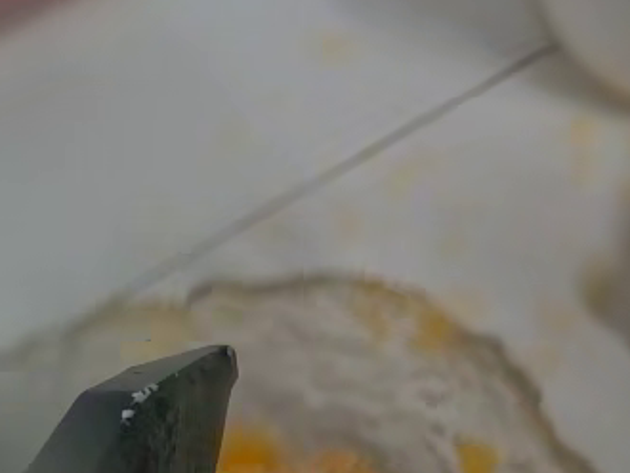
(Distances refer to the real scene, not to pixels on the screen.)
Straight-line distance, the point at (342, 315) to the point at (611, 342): 9.3 centimetres.
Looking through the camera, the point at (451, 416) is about 18.5 centimetres away.
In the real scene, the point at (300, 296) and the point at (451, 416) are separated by 4.9 centimetres, point to point.
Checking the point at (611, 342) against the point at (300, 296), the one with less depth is the point at (300, 296).
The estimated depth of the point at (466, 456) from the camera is 18.7 centimetres.
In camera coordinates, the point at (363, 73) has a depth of 30.1 centimetres.
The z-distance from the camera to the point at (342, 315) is 18.9 centimetres.
